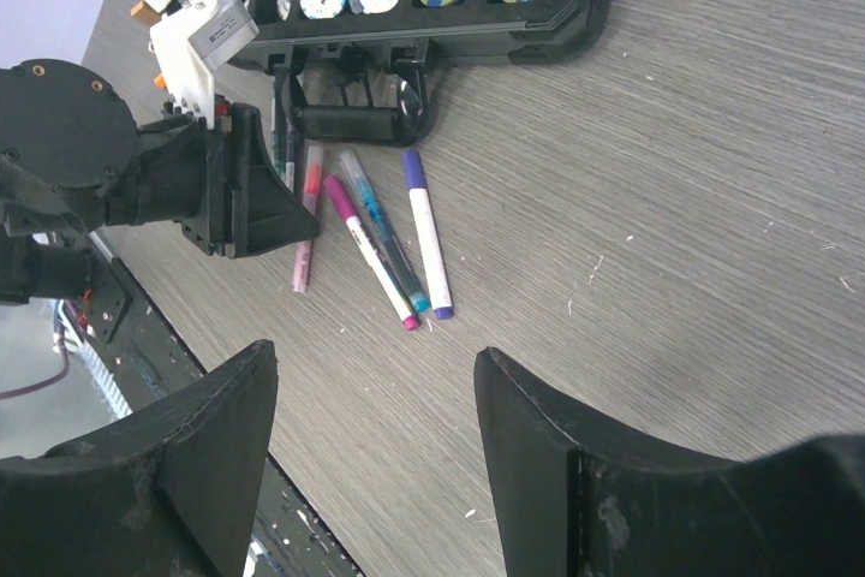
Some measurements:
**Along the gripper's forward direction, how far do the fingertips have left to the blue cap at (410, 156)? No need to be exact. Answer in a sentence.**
The fingertips would draw even with the blue cap at (410, 156) after a forward move of 23 cm.

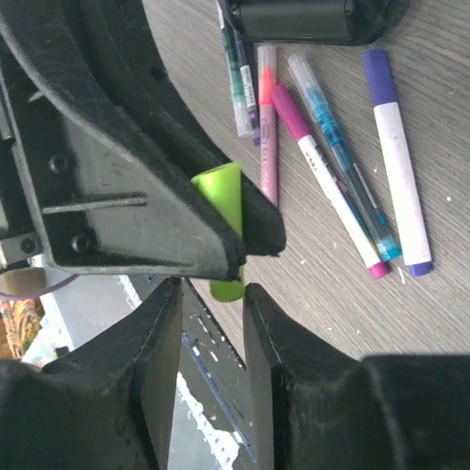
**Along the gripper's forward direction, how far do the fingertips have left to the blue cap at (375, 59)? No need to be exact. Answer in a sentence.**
The fingertips would draw even with the blue cap at (375, 59) after a forward move of 13 cm.

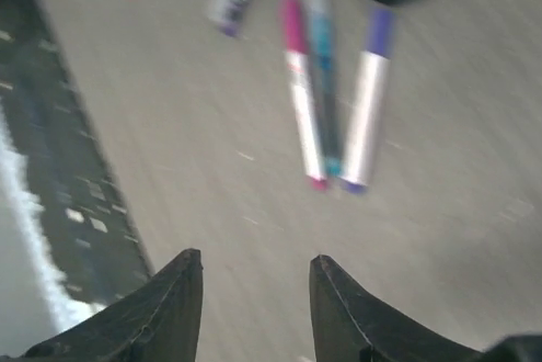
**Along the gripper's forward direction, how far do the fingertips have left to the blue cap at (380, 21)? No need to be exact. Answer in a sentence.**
The fingertips would draw even with the blue cap at (380, 21) after a forward move of 21 cm.

